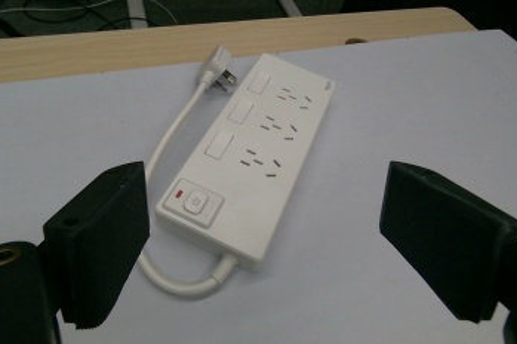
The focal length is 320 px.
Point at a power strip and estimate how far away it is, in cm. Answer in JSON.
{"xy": [221, 205], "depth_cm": 24.0}
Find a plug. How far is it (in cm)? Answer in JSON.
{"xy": [215, 74], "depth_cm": 31.8}
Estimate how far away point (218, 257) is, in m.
0.24
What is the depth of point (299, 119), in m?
0.30
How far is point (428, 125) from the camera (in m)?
0.36
